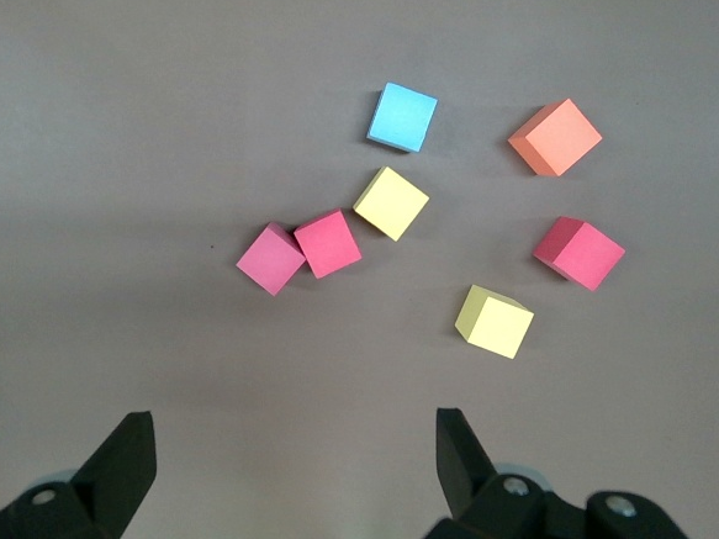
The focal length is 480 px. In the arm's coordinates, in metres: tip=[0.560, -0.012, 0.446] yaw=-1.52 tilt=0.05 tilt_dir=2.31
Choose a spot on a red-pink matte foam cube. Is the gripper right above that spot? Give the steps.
Red-pink matte foam cube: at (326, 239)
Going straight down, the gripper lands at: (326, 247)
Offset right in the picture ≈ -0.001 m
Offset up in the picture ≈ 0.008 m
Picture right, in the arm's axes = (cos(yaw), sin(yaw)) = (cos(-1.52), sin(-1.52)) = (0.051, -0.999)
Picture up, in the arm's axes = (-sin(yaw), cos(yaw)) = (0.999, 0.051)
Move = offset right · picture right + offset up · picture up = -0.001 · (0.051, -0.999) + 0.008 · (0.999, 0.051) = (0.008, 0.001) m
Target = tip + move = (0.560, -0.012) + (0.008, 0.001) = (0.568, -0.011) m
Distance to move = √(0.008² + 0.001²) = 0.008 m
Lined up (within 0.02 m)? 0.008 < 0.02, so yes
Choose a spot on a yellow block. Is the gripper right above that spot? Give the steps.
Yellow block: at (391, 202)
Going straight down, the gripper lands at: (326, 247)
Offset right in the picture ≈ 0.075 m
Offset up in the picture ≈ 0.049 m
Picture right, in the arm's axes = (cos(yaw), sin(yaw)) = (cos(-1.52), sin(-1.52)) = (0.051, -0.999)
Picture up, in the arm's axes = (-sin(yaw), cos(yaw)) = (0.999, 0.051)
Move = offset right · picture right + offset up · picture up = 0.075 · (0.051, -0.999) + 0.049 · (0.999, 0.051) = (0.053, -0.072) m
Target = tip + move = (0.560, -0.012) + (0.053, -0.072) = (0.613, -0.084) m
Distance to move = √(0.053² + (-0.072)²) = 0.089 m
Lined up (within 0.02 m)? 0.089 ≥ 0.02, so no
